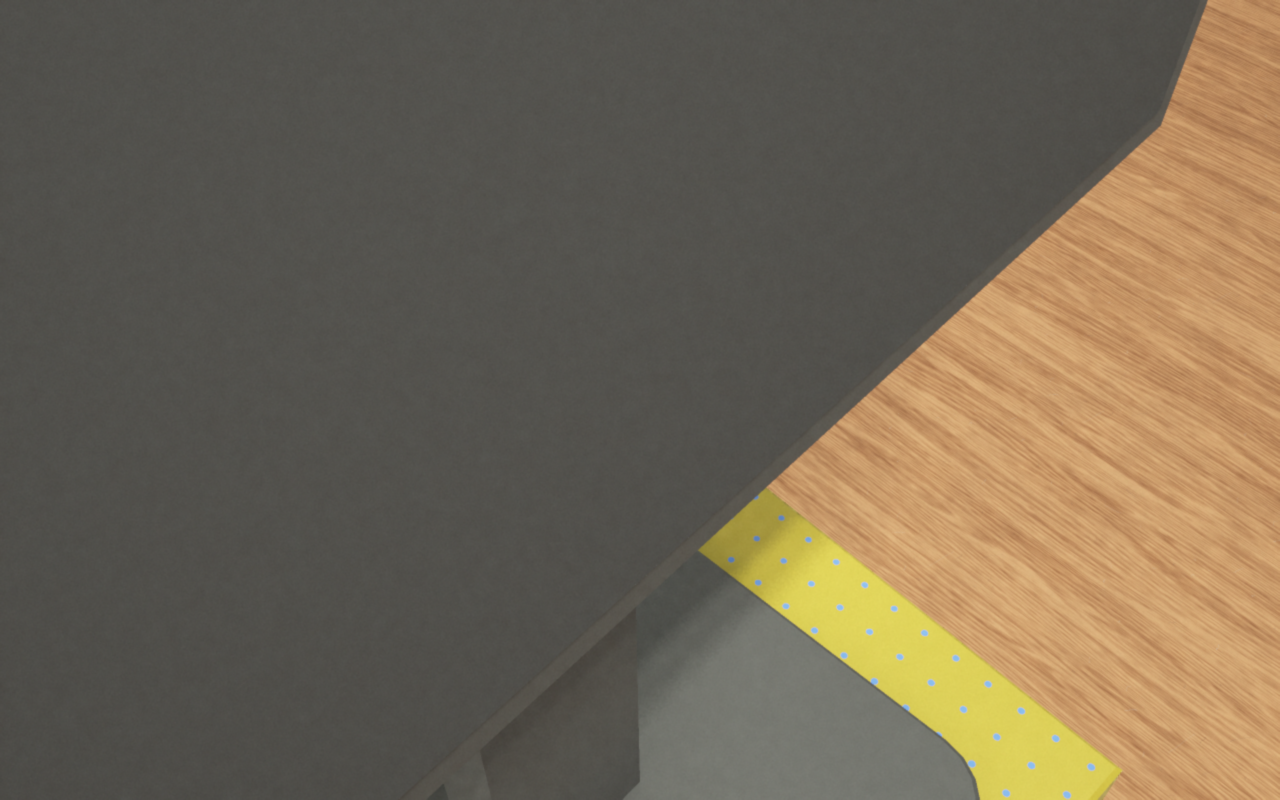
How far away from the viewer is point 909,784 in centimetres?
40.7

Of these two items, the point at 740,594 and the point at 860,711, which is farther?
the point at 740,594

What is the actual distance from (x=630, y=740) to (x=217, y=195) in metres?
0.274

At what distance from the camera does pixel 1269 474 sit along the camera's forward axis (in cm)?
153.9

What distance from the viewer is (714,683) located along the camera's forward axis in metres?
0.431

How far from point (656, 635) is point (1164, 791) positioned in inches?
40.84

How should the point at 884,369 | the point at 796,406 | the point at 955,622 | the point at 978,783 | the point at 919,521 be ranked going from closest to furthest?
the point at 796,406
the point at 884,369
the point at 978,783
the point at 955,622
the point at 919,521

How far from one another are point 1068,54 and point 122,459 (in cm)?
26.0

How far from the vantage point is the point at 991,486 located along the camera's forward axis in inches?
60.29

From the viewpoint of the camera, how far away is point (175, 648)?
177 mm

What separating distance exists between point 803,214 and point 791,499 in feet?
4.222

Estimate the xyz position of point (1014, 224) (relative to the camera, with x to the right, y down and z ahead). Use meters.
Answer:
(0.109, -0.051, 0.359)

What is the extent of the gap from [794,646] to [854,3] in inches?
10.62

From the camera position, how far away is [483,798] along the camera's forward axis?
32.8 centimetres

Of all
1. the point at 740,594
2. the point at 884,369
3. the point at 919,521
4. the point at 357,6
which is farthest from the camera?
the point at 919,521

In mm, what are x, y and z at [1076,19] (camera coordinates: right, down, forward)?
(110, -95, 310)

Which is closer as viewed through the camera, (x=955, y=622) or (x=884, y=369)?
(x=884, y=369)

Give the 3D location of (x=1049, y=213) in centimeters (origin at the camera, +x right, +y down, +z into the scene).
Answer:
(12.6, -5.7, 38.1)

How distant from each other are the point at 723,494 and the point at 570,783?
113mm

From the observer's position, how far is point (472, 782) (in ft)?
1.071

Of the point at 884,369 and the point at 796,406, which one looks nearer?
the point at 796,406

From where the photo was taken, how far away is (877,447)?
1.573 meters

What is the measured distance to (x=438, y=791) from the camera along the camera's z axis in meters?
0.407
